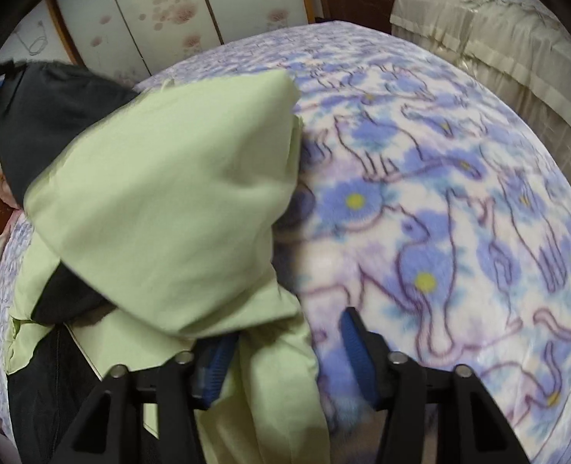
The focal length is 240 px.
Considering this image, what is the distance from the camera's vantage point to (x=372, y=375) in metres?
0.067

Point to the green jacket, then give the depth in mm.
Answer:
(166,201), 85 mm

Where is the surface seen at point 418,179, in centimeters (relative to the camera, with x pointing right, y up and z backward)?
(10.2, 4.2, -15.8)

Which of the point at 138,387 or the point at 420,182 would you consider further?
the point at 420,182

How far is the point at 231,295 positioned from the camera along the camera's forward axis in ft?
0.290

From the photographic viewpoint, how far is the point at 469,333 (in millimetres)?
95

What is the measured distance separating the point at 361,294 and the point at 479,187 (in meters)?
0.137

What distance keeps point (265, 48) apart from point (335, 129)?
2.078 feet

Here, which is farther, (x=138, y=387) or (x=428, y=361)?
(x=428, y=361)

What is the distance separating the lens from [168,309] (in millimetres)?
81

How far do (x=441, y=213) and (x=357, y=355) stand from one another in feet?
0.380

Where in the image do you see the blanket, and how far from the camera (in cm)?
(444, 216), 13.7 cm

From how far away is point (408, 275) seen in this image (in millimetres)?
124

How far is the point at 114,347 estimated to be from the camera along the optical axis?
13.9cm

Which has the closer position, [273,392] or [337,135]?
[273,392]

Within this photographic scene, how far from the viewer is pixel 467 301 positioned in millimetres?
105

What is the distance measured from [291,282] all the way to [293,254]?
0.064ft

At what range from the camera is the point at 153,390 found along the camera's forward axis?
2.30 inches

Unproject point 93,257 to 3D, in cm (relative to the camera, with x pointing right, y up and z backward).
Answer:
(-9.1, -1.0, -8.4)
